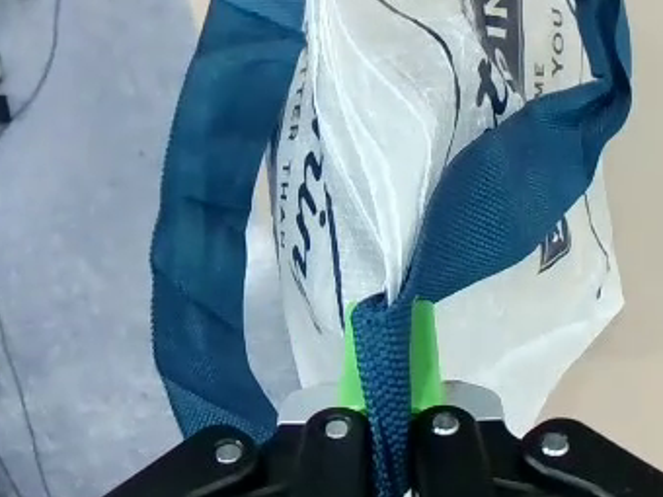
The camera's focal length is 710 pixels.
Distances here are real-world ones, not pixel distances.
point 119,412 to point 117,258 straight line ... 0.4 m.
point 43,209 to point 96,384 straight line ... 0.4 m.
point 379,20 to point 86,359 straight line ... 1.7 m.
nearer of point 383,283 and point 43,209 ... Point 383,283.
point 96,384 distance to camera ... 1.7 m.
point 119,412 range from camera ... 1.7 m.
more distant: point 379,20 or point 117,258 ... Point 117,258.
